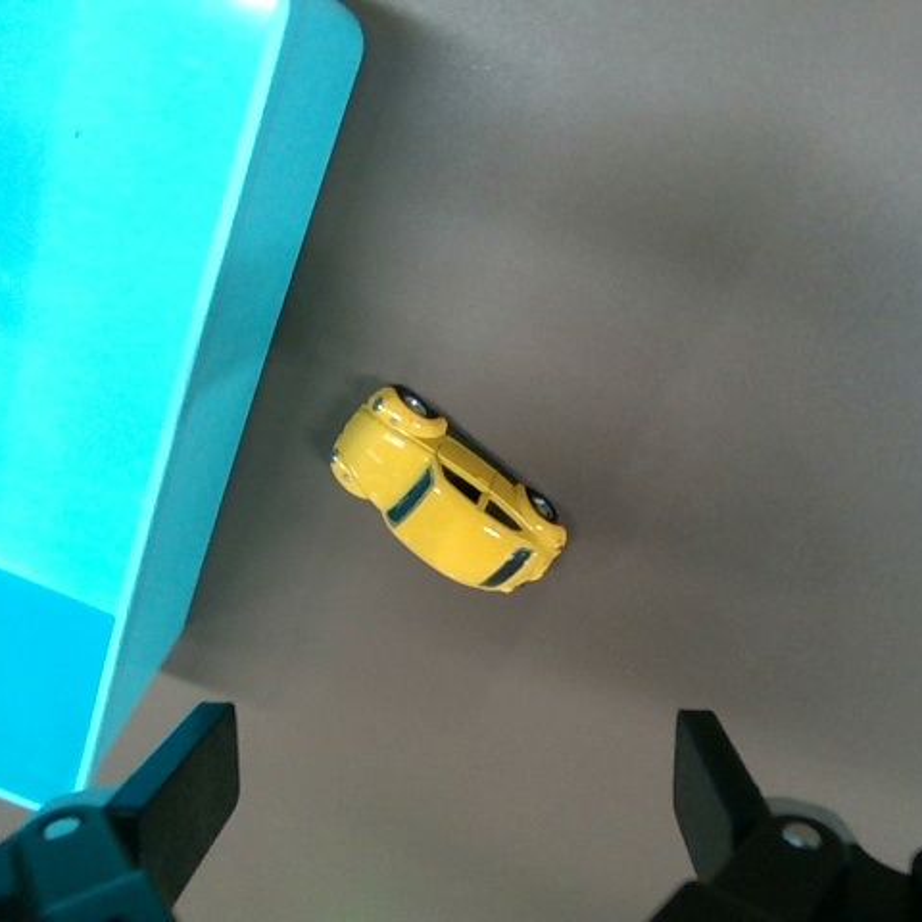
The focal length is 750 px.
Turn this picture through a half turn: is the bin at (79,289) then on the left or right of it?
right
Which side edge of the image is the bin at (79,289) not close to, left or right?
right
